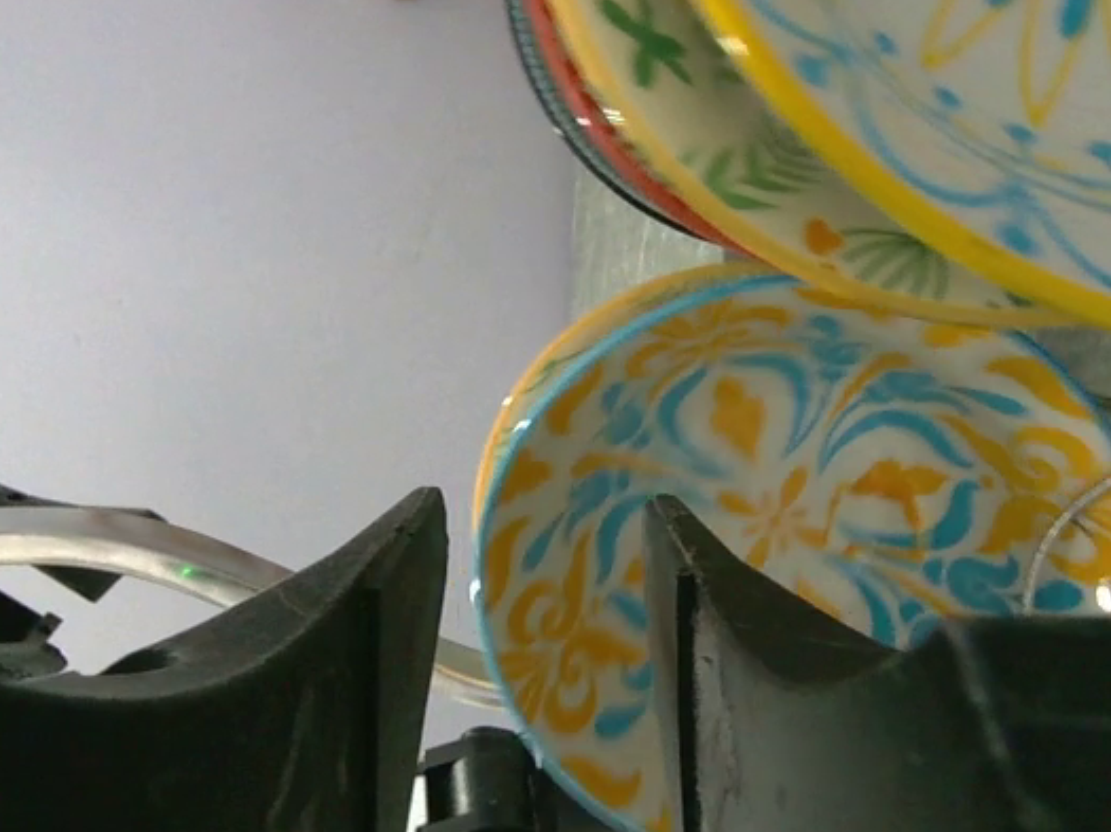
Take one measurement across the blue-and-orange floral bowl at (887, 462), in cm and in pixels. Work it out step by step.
Physical span ≈ 13.4 cm
Edge pixels: (497, 680), (1018, 336)
Apparent span = √((1018 − 497)² + (680 − 336)²) = 624 px
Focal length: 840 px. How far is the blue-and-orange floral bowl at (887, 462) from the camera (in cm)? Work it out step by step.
Depth = focal length × physical span / apparent span = 840 × 13.4 / 624 = 18.0 cm
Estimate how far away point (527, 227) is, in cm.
81.4
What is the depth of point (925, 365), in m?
0.180
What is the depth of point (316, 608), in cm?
9.0
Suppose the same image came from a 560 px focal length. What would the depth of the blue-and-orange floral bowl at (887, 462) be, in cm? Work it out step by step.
Depth = focal length × physical span / apparent span = 560 × 13.4 / 624 = 12.0 cm
